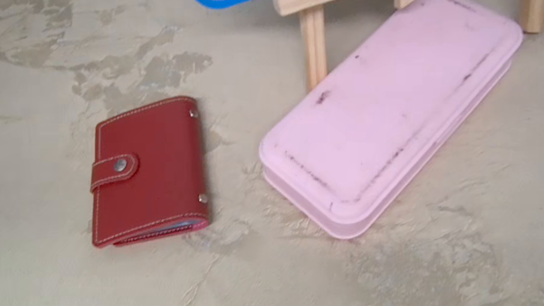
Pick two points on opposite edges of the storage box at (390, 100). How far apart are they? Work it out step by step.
Actual span: about 9.0 cm
Endpoints: (345, 60), (440, 145)
Span in the image = sqrt((440 - 345)^2 + (145 - 60)^2) = 127 px
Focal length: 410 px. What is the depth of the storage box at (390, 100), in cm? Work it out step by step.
Depth = focal length * actual span / span in the image = 410 * 9.0 / 127 = 29.1 cm
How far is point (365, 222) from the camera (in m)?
0.256
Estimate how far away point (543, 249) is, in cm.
25.0
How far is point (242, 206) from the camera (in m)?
0.289
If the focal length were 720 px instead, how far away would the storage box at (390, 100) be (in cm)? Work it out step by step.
Depth = focal length * actual span / span in the image = 720 * 9.0 / 127 = 51.0 cm
